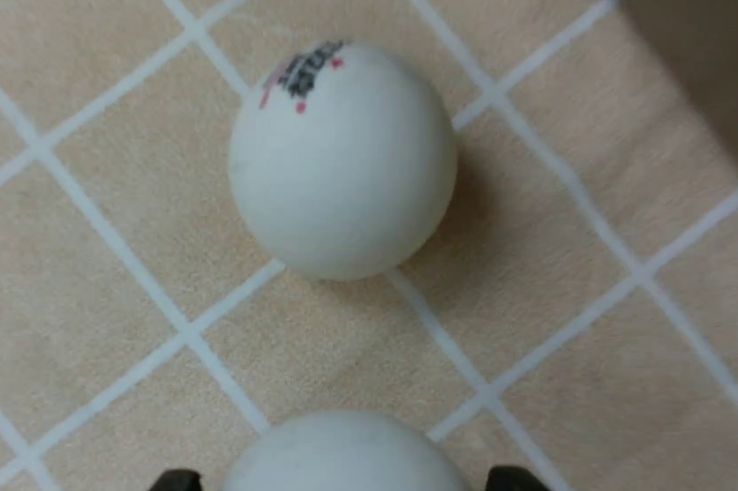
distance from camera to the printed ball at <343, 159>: 12.5 centimeters.
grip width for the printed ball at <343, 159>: 3.9 centimeters.
